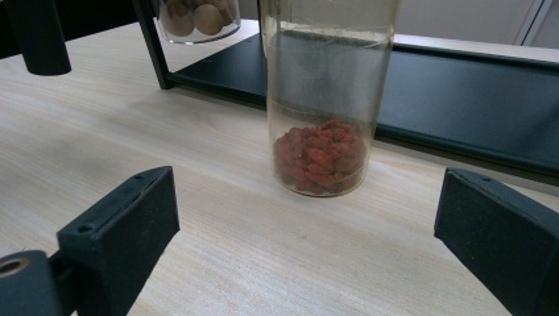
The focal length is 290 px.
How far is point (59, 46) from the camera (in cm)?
18.2
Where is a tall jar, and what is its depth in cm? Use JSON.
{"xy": [327, 37], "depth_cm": 12.3}
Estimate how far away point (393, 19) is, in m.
0.128
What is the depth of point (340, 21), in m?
0.119
